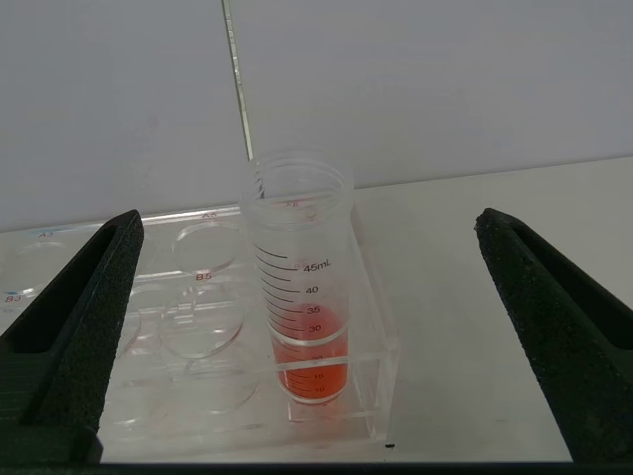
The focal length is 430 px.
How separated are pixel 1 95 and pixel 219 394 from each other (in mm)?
216

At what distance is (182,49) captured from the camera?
0.23 m

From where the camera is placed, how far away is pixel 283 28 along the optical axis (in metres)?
0.24

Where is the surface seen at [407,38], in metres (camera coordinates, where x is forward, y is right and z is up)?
(0.251, 0.052, 0.116)

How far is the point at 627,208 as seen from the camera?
304 mm

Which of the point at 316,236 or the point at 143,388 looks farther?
the point at 143,388

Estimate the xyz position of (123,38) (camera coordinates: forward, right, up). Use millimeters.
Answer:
(225, -107, 111)

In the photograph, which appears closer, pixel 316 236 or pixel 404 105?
pixel 316 236

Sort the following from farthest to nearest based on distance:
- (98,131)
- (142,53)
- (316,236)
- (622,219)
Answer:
(622,219)
(98,131)
(142,53)
(316,236)

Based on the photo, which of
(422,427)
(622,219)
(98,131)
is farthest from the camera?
(622,219)

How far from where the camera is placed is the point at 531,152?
1.052ft

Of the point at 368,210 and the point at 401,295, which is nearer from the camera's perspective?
the point at 401,295

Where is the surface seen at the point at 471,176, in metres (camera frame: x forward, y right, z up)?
(0.325, 0.113, 0.045)

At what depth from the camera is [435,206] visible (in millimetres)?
309

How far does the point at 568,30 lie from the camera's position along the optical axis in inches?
10.39

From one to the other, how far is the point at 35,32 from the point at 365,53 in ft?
0.61

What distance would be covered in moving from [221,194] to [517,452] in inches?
8.95

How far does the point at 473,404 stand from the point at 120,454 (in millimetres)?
164

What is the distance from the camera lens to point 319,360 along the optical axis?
14.1 cm

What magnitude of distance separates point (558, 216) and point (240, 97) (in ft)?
0.74

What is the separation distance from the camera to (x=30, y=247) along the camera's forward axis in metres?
0.29

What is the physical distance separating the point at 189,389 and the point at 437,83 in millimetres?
230

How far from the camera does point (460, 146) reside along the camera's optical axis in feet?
1.01
